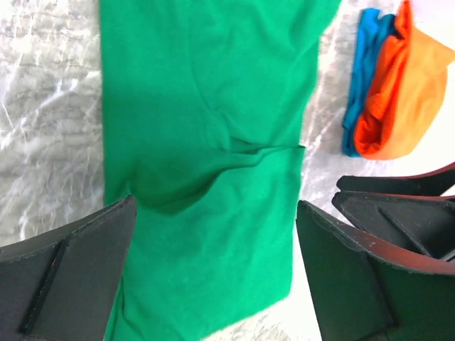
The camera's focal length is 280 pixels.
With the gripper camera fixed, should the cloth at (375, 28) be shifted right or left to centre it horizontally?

left

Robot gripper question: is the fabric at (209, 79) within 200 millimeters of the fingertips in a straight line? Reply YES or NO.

YES

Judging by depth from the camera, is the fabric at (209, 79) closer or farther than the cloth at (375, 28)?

closer

